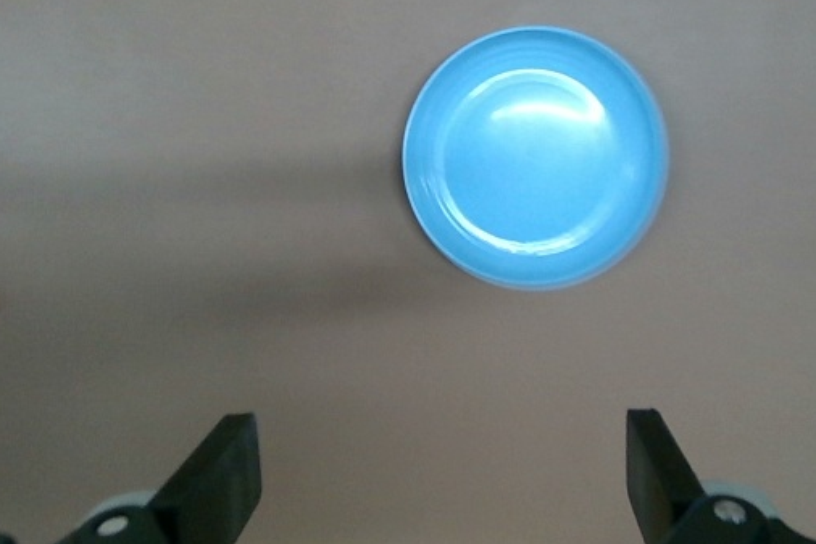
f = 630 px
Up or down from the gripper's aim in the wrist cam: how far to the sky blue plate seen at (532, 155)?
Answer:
up by 49 mm
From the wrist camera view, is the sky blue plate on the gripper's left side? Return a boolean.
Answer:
false
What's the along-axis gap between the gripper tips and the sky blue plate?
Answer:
334 mm
